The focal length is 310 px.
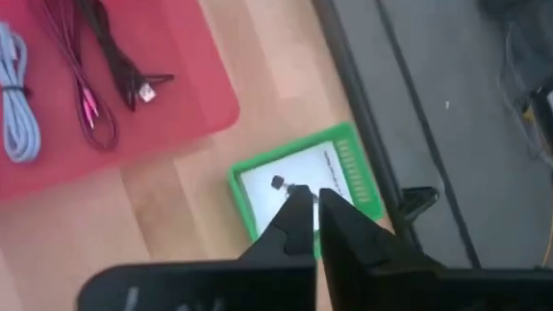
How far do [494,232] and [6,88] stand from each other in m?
2.364

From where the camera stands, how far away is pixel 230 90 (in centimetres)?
33.9

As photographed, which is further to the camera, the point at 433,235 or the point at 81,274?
the point at 433,235

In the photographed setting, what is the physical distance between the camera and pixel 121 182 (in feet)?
0.932

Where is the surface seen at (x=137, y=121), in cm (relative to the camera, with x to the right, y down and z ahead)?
(-13.0, -3.1, 29.6)

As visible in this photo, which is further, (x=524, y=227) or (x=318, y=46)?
(x=524, y=227)

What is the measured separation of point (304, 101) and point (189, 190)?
172 mm

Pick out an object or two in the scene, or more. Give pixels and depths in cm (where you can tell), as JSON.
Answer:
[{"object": "card", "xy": [311, 170], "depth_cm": 35.4}, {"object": "reddish cable", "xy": [77, 71]}, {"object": "green bin", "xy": [343, 135], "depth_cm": 34.5}]

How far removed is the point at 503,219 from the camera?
197.5 cm

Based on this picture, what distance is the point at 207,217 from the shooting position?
313 mm

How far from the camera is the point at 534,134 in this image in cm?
231.0

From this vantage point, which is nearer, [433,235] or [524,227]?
[433,235]

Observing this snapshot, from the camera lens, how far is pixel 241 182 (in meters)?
0.318

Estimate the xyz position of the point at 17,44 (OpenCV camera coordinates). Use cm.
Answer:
(-20.7, -8.9, 25.6)

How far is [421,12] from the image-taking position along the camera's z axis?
1.902 meters

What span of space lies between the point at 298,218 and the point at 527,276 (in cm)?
5.0

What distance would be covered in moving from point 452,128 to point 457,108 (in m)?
0.156

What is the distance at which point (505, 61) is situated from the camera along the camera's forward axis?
2253 millimetres
